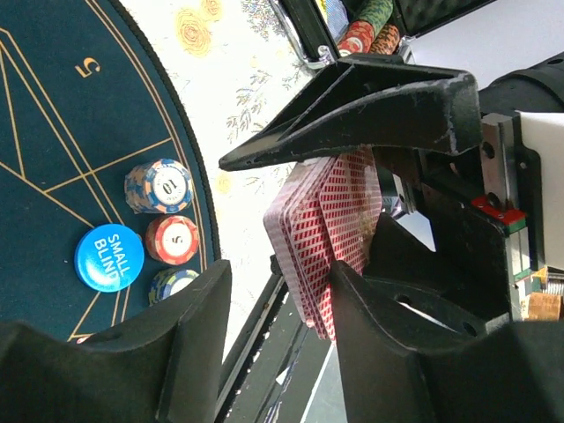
The blue disc at (110, 253) lies to the gripper's left.
The approach depth from the fingertips to the blue disc at (110, 253) is about 2.9 inches.
